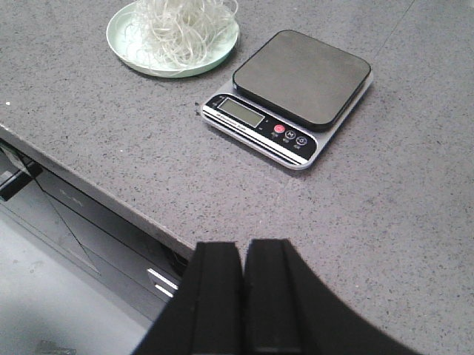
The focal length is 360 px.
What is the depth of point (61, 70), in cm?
48.8
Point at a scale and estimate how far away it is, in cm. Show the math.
Pixel: (284, 103)
Endpoints: (246, 62), (336, 129)
Size in the image = √((336 − 246)² + (129 − 62)²) = 112 px
True size ≈ 14.0 cm
Depth = focal length × true size ÷ size in the image = 360 × 14.0 ÷ 112 = 45.0 cm
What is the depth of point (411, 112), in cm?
47.4
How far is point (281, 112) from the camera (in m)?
0.42
